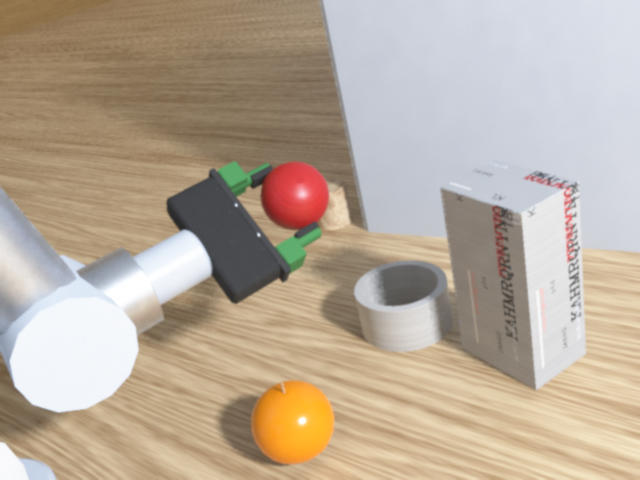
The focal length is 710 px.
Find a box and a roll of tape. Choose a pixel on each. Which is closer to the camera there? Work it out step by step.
Box: at (517, 269), depth ≈ 55.6 cm
Roll of tape: at (409, 319), depth ≈ 66.9 cm
Depths: 55.6 < 66.9
Closer to the camera: box
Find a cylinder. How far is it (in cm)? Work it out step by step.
Pixel: (337, 206)
Opposite edges: (335, 179), (335, 229)
Apparent size = 229 - 179 = 50 px
Real size ≈ 6.7 cm
Depth = focal length × real size / apparent size = 710 × 6.7 / 50 = 95.1 cm
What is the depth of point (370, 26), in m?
0.777
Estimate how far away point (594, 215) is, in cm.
75.8
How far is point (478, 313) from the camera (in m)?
0.626
